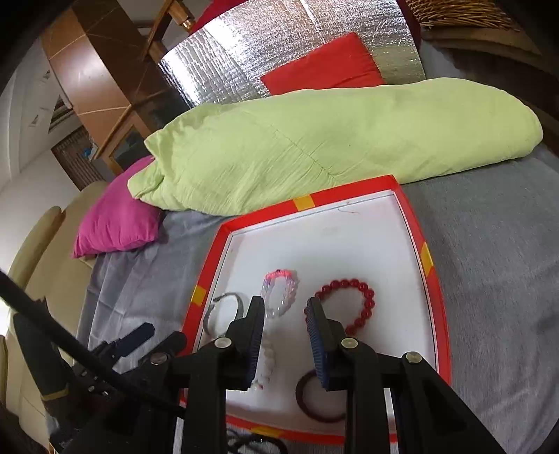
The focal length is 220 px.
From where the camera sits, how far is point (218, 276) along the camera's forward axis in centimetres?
30.5

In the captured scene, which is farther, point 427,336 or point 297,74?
point 297,74

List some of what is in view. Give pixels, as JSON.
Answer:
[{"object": "pink-clear bracelet", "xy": [280, 290]}]

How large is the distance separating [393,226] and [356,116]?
0.162 metres

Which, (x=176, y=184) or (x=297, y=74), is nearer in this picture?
(x=176, y=184)

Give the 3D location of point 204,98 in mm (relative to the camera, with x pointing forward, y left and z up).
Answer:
(743, 351, 660)

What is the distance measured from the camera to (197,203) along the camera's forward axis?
37.1 cm

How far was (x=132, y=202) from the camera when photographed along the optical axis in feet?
1.513

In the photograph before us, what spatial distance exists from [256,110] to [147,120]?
692 millimetres

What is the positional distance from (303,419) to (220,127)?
0.416 metres

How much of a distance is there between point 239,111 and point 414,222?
332mm

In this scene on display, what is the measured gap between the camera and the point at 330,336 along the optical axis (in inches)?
3.33

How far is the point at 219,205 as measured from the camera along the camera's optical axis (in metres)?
0.376

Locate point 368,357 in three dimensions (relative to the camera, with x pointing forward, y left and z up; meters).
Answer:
(0.068, -0.032, -0.041)

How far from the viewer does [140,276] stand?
47.4 centimetres

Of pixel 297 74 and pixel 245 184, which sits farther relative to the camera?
pixel 297 74

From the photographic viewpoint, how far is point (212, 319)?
0.256 m

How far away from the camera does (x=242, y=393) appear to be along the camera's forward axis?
0.173m
